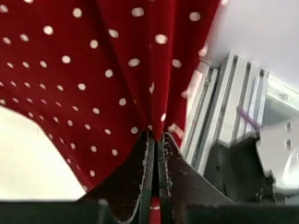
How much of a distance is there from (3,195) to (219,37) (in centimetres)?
45.7

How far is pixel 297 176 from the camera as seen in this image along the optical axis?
0.347m

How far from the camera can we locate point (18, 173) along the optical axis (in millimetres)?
441

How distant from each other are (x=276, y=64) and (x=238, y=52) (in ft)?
0.249

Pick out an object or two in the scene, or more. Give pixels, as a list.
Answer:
- red cloth (70, 10)

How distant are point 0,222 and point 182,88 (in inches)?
5.03

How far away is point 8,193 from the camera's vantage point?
0.425m

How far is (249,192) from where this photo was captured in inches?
14.83

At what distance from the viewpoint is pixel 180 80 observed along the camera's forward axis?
156 millimetres

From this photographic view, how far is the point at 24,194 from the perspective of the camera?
0.430 meters

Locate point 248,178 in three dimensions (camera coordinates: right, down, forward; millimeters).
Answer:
(106, 71, 382)

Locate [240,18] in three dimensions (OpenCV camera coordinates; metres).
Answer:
(0.162, -0.167, 0.630)

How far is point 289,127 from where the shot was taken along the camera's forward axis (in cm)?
36.0

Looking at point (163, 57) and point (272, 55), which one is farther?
point (272, 55)

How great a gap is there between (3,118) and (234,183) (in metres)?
0.302

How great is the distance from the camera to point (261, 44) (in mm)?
657
